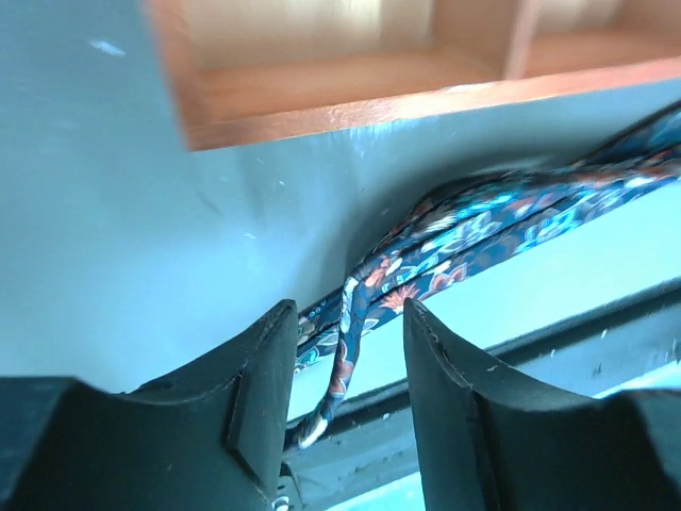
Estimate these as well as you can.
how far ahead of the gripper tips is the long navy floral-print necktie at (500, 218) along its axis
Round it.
Roughly 7 cm ahead of the tips.
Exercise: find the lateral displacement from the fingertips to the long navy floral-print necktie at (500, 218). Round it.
8 cm to the right, approximately.
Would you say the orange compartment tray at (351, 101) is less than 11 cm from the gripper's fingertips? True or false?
True.
